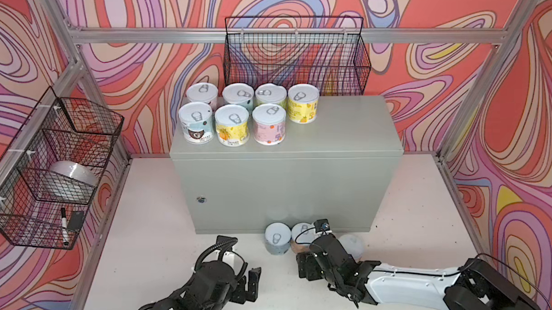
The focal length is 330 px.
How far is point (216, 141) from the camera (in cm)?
77.0
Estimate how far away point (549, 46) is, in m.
0.812
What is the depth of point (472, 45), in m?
0.976
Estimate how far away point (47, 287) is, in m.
0.836
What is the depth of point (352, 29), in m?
0.928
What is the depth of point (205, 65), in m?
1.009
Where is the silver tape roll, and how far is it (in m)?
(69, 175), 0.747 m
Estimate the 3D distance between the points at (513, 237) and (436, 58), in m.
0.563
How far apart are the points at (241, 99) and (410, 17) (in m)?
0.536
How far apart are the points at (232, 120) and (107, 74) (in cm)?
53.8
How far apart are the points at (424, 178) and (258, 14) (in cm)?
77.4
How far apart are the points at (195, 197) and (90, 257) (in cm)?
42.0
